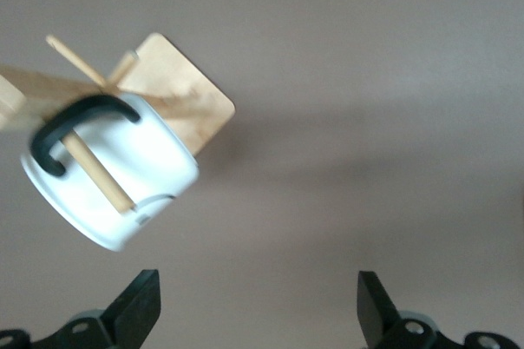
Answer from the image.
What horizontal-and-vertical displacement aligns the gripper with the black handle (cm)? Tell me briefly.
Roughly 10.1 centimetres to the left and 9.2 centimetres up.
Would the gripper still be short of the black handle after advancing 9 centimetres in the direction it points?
no
